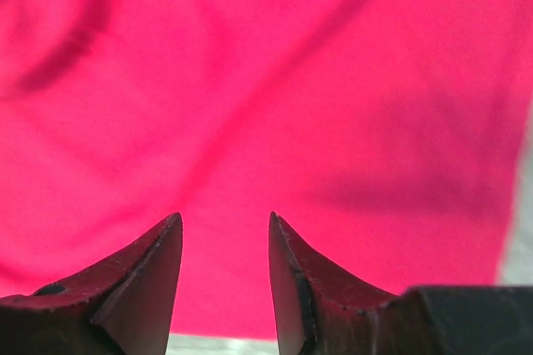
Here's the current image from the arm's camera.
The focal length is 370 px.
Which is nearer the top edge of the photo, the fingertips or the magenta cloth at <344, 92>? the magenta cloth at <344, 92>
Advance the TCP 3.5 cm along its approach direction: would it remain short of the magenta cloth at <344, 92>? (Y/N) Y
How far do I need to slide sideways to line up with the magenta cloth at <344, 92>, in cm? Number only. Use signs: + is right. +6.4
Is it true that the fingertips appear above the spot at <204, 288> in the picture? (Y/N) Y
